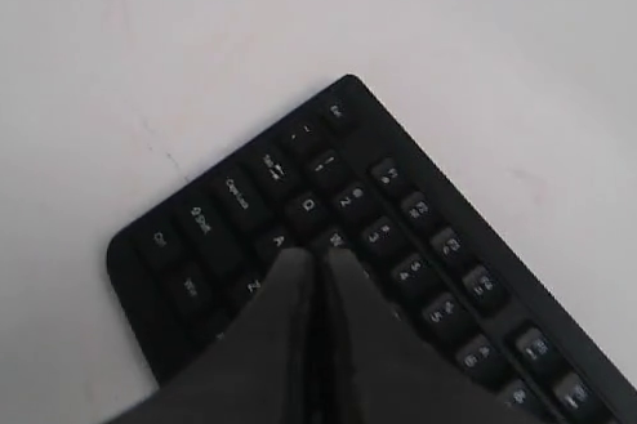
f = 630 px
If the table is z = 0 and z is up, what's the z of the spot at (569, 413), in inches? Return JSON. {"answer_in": 1.1}
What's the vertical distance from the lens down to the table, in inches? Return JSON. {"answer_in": 10.9}
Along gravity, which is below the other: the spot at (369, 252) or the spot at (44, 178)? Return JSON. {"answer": "spot at (44, 178)"}
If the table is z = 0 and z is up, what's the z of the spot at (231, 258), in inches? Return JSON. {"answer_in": 0.8}
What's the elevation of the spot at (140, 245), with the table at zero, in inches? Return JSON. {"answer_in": 0.7}
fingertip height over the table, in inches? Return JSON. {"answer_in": 6.0}
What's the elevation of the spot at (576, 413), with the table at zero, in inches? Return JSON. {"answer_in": 1.1}
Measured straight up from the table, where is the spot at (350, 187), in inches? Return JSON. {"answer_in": 0.9}
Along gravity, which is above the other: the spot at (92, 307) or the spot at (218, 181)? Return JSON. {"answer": "spot at (218, 181)"}
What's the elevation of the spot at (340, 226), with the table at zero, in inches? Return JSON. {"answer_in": 0.8}
